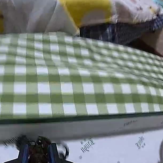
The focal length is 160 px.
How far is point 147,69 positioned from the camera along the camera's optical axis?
0.369 metres

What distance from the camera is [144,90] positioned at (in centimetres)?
24.1

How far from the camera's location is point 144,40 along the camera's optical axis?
1.624 m

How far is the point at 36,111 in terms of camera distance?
0.174 metres

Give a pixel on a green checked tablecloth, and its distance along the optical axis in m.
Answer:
(12, 85), 0.185 m

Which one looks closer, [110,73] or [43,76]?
[43,76]

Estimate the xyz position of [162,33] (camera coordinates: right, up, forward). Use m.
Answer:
(0.841, 0.500, 1.463)

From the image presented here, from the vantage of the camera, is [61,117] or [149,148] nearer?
[61,117]

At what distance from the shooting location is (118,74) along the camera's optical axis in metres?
0.247

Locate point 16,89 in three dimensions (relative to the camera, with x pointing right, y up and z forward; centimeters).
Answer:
(-7.7, -0.9, 18.3)

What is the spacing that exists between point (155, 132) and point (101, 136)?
88mm

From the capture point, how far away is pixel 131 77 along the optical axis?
0.252 metres

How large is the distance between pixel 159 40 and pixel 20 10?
1517 millimetres

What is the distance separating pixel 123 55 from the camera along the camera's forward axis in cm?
36.8

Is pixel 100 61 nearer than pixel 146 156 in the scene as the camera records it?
No

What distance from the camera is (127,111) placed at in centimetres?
21.4

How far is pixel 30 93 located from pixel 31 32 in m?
0.234

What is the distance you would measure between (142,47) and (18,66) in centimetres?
167.7
